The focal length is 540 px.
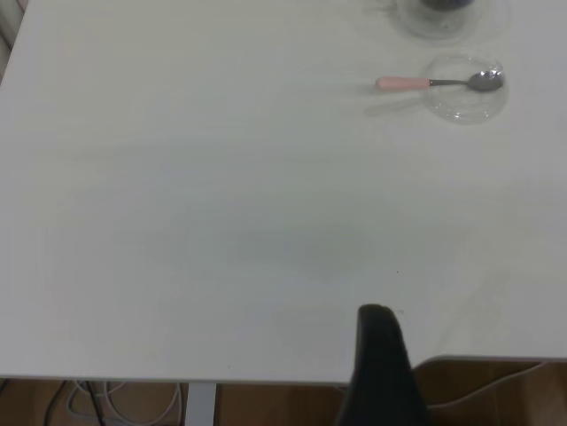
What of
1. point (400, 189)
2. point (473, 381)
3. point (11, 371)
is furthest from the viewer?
point (473, 381)

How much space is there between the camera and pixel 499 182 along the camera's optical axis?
518 millimetres

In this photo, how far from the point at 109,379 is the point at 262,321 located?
5.20 inches

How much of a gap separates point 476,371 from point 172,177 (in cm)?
98.7

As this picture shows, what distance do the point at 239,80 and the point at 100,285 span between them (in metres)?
0.254

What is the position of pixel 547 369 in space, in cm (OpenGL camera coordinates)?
(58.8, -34.4, -125.4)

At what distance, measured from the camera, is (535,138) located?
53.9 cm

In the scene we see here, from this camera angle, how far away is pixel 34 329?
1.520ft

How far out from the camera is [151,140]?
0.545 meters

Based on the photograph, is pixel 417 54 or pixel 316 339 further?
pixel 417 54

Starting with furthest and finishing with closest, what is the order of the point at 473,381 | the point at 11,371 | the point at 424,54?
the point at 473,381
the point at 424,54
the point at 11,371

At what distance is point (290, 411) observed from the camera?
3.946 feet

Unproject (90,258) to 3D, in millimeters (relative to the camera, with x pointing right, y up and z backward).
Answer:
(-178, -35, -490)

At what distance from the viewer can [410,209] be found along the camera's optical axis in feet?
1.665

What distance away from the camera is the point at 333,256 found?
1.600ft

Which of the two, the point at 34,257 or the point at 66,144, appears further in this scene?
the point at 66,144

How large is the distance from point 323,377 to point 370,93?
0.294m

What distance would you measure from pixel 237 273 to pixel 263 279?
0.024 m

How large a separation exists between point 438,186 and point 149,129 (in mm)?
292

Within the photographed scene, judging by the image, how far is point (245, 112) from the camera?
1.834 feet

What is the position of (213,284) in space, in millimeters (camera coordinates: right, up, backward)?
(-67, -57, -478)

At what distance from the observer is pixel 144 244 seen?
496mm

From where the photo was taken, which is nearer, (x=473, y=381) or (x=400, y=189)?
(x=400, y=189)
